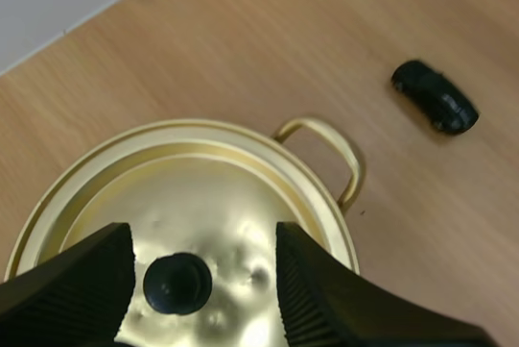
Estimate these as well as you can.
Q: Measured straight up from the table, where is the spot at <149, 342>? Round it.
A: 7 centimeters
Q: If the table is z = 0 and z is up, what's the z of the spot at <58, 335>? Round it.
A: 18 centimeters
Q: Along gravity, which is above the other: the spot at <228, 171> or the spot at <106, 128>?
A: the spot at <228, 171>
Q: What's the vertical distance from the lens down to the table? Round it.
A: 26 centimeters
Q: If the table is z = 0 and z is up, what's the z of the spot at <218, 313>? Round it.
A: 7 centimeters
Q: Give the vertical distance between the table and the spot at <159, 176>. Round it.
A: 7 centimeters
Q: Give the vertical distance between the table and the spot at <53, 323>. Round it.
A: 18 centimeters
